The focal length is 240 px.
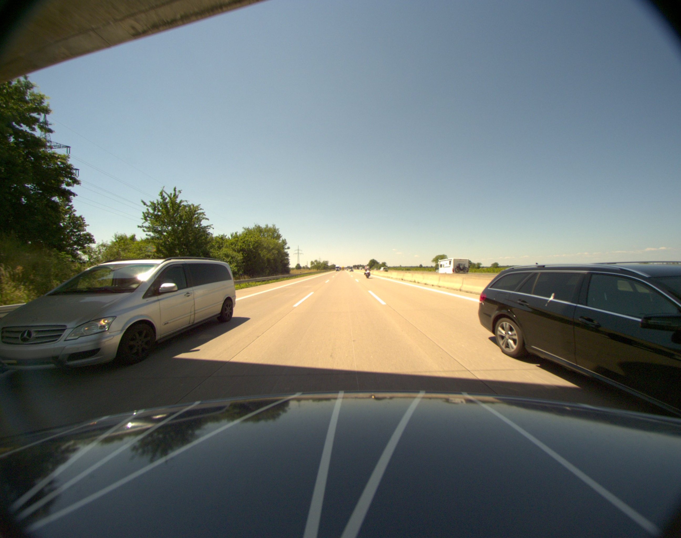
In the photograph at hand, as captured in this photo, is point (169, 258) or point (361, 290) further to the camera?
point (169, 258)

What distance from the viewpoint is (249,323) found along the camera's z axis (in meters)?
7.59

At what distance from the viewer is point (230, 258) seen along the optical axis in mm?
28644

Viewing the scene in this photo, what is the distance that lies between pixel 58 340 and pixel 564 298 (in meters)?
8.68

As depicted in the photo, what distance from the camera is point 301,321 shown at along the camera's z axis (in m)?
7.72

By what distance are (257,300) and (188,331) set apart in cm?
802

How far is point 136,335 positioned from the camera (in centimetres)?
412

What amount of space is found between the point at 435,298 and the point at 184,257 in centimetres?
2813

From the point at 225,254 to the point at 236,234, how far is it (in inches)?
247

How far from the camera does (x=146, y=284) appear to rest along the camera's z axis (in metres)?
5.79

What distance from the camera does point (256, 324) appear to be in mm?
7401

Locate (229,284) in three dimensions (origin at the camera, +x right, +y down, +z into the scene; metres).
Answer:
(-3.60, 0.42, 7.67)

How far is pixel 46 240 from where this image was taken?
1587cm

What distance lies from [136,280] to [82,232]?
137ft

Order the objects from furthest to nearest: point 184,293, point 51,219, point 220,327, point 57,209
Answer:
point 57,209 → point 51,219 → point 220,327 → point 184,293

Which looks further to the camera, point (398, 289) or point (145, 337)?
point (398, 289)

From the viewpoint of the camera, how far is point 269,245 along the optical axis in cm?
4098

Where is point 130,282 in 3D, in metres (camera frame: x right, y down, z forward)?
(-5.21, 0.26, 5.90)

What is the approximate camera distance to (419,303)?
1046cm

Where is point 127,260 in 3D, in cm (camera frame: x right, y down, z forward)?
(-2399, -122, 2671)

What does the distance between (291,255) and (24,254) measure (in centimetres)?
5061

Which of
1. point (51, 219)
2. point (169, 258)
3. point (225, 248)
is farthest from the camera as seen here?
point (225, 248)

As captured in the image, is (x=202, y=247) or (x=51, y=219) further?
(x=202, y=247)
